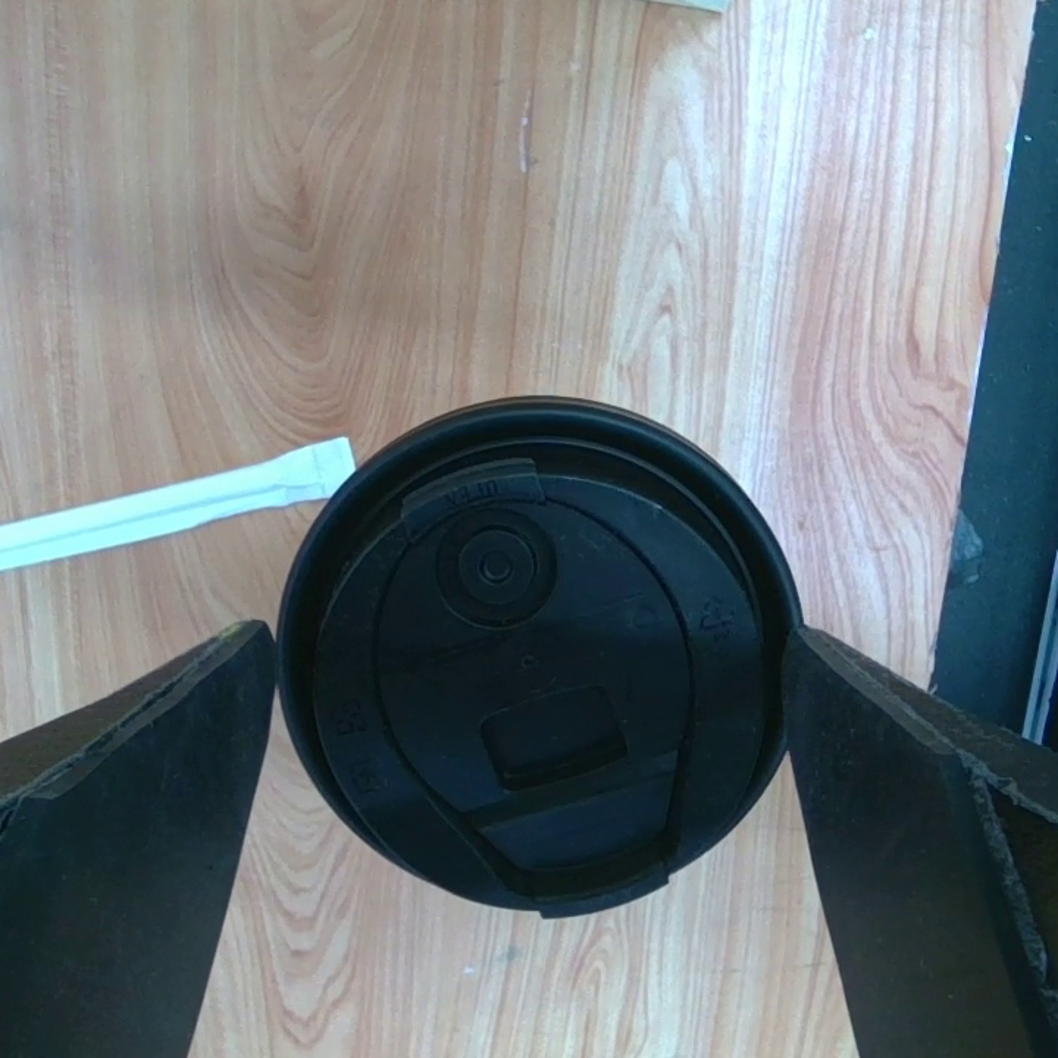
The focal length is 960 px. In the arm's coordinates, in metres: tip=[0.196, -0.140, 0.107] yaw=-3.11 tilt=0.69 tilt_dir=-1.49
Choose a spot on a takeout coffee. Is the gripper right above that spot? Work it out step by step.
Takeout coffee: at (535, 728)
Going straight down, the gripper lands at: (530, 659)
Offset right in the image ≈ 0.001 m
Offset up in the image ≈ -0.011 m
Image right, in the arm's axes = (cos(yaw), sin(yaw)) = (cos(-3.11), sin(-3.11)) = (-1.000, -0.032)
Image up, in the arm's axes = (-sin(yaw), cos(yaw)) = (0.032, -1.000)
Move = offset right × image right + offset up × image up = 0.001 × (-1.000, -0.032) + (-0.011) × (0.032, -1.000) = (-0.001, 0.011) m
Target = tip + move = (0.196, -0.140) + (-0.001, 0.011) = (0.195, -0.129) m
Length of the move = √((-0.001)² + 0.011²) = 0.011 m
Lined up (within 0.02 m)? 0.011 < 0.02, so yes
